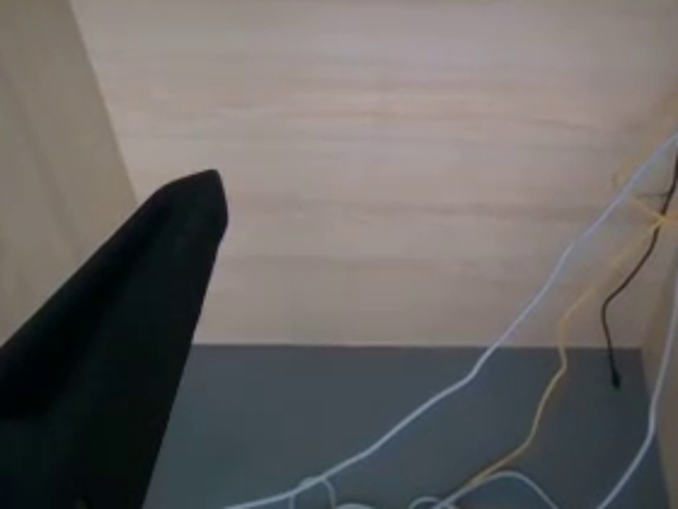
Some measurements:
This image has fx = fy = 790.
[INFO] the point at 502,505 distance to camera (millimetres): 1083
[INFO] lens-to-point at 240,495 distance (millimetres): 1129
[INFO] the point at 577,493 depth from viewpoint (millimetres): 1079
[INFO] the point at 446,292 distance from viewpoint (millimetres): 1148
[INFO] lens-to-point at 318,54 distance (millimetres): 862
[INFO] sensor-to-point at 403,345 distance (millimetres): 1237
